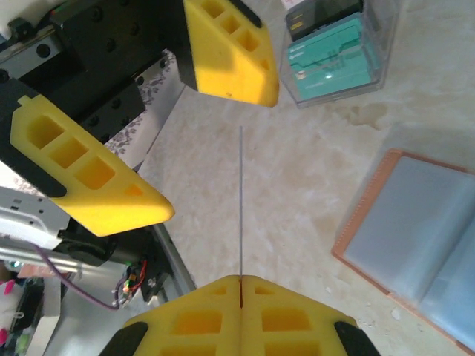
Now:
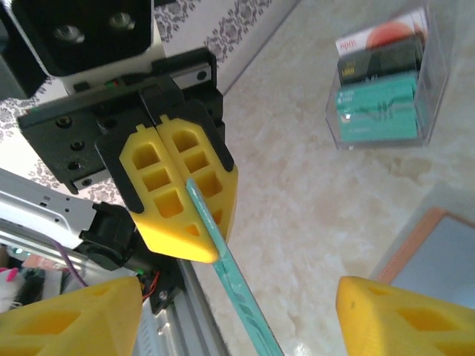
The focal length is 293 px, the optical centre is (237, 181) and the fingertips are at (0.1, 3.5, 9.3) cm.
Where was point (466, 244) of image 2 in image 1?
[423, 179]
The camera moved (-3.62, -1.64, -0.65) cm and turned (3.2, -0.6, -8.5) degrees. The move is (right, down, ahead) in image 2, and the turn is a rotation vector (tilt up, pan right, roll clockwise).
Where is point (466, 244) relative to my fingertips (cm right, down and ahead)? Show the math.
Same point in image 1: (423, 179)
Lens distortion: small
With the camera's turn undone = (423, 179) rotated by (-3.2, 0.6, 8.5) degrees = (425, 223)
Disparity in x = 425 − 466 = -41 px
Pixels from centre = 425 − 237 = 188 px
Depth = (focal length × move right − pixels from centre × move ahead) / disparity = (293 × (-3.62) − 188 × (-0.65)) / (-41) = (-1060.66 − (-122.2)) / (-41) = -938.46 / (-41) = 22.9 cm
Right of the camera ≈ 18.1 cm
Down from the camera ≈ 5.0 cm
From the fingertips = (right, down, depth) − fingertips = (18.1, 5.0, 22.9) − (0.1, 3.5, 9.3) = (18.0, 1.5, 13.6) cm
Between the fingers? no
